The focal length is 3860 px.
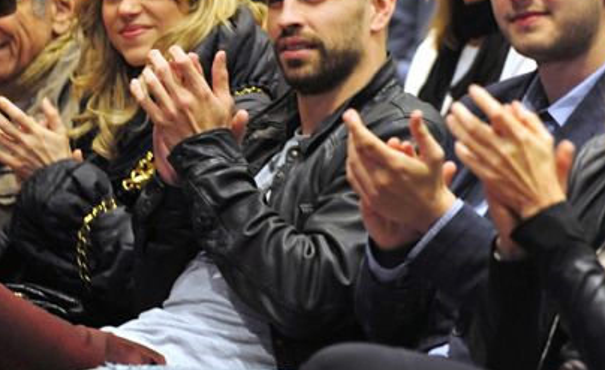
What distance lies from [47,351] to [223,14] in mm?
1790

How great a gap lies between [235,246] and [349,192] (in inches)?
11.7

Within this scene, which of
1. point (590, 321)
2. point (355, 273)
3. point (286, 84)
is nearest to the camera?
point (590, 321)

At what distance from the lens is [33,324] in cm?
891

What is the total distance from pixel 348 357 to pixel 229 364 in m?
1.97

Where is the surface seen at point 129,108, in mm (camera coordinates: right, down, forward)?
(-474, -209, 10577)

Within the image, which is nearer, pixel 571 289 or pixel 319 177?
pixel 571 289

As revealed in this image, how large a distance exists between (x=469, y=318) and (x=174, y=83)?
125cm

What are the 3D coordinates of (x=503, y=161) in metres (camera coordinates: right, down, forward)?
(0.37, -0.04, 7.09)

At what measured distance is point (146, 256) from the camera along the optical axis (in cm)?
956

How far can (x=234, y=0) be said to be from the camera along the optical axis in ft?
34.6

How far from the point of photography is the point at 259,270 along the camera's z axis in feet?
27.9

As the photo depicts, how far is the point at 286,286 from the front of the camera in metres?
8.42

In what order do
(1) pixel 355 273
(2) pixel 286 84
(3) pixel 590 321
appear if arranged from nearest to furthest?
(3) pixel 590 321, (1) pixel 355 273, (2) pixel 286 84

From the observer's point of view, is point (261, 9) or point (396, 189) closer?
point (396, 189)

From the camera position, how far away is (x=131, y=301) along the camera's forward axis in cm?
1004

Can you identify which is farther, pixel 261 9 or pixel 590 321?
pixel 261 9

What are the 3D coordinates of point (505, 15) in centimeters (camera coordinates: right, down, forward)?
(49, -41, 923)

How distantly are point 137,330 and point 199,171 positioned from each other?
0.69 m

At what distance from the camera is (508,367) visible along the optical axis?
24.7 feet

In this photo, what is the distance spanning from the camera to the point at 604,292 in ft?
22.7

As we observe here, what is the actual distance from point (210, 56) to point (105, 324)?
0.77 m

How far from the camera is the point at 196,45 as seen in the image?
33.5ft
